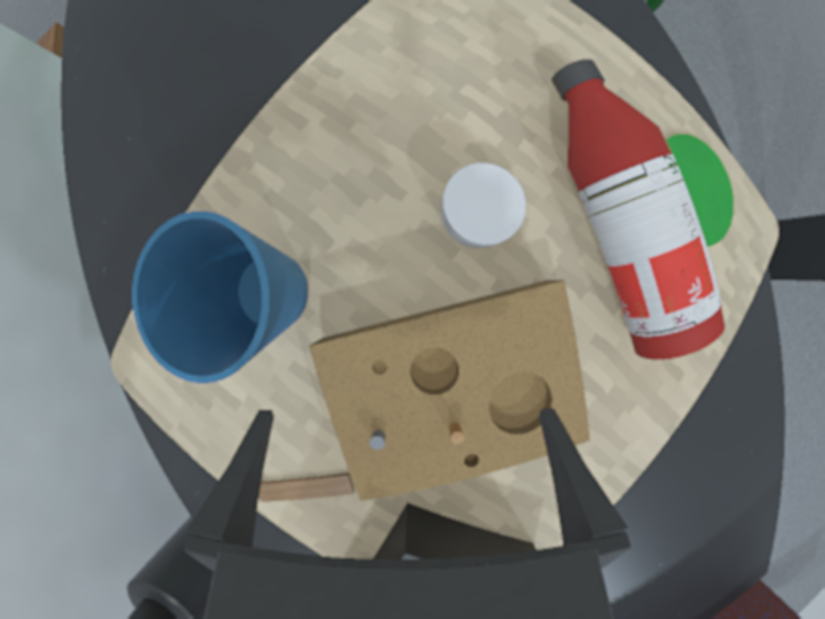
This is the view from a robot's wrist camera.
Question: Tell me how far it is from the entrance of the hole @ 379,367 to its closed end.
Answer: approx. 0.3 cm

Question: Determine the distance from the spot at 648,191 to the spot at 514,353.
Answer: approx. 10.8 cm

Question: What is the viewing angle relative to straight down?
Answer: approx. 4 degrees

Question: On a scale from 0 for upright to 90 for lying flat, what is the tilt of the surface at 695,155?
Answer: approx. 90 degrees

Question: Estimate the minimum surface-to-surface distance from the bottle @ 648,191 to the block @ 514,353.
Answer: approx. 3.1 cm

